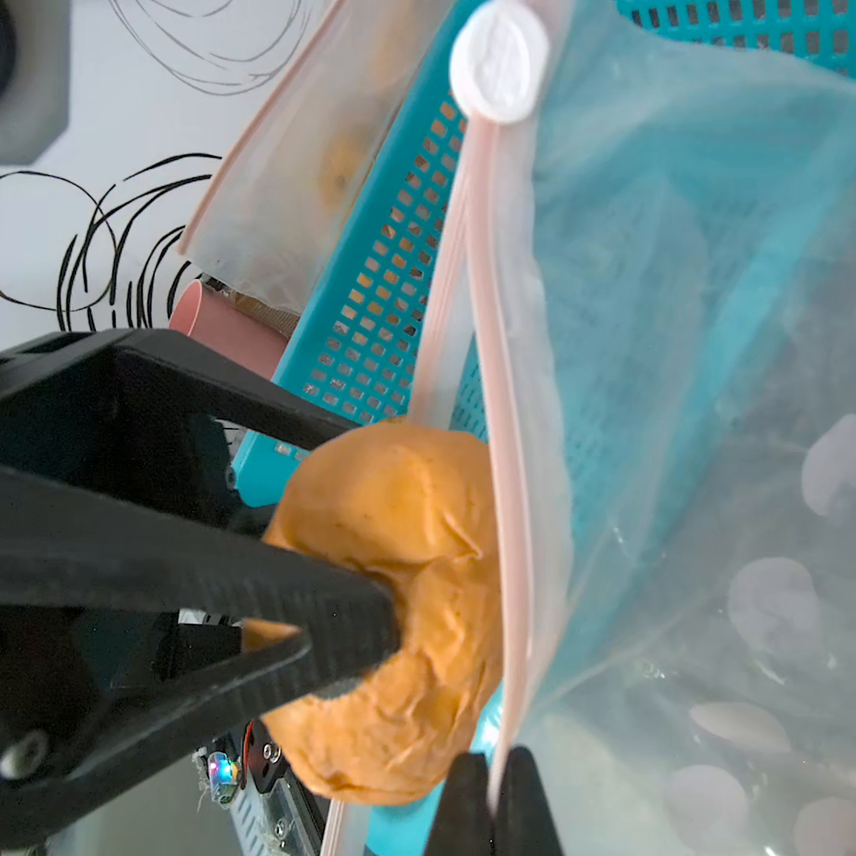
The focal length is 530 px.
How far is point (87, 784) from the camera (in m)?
0.090
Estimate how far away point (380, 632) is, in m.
0.093
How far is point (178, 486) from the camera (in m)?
0.144
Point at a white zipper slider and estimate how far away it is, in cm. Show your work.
Pixel: (502, 51)
Edges: (453, 50), (546, 70)
Apparent span = √((546 - 453)² + (70 - 50)²) = 95 px
Real span ≈ 1.5 cm
Depth = focal length × real span / apparent span = 530 × 1.5 / 95 = 8.4 cm
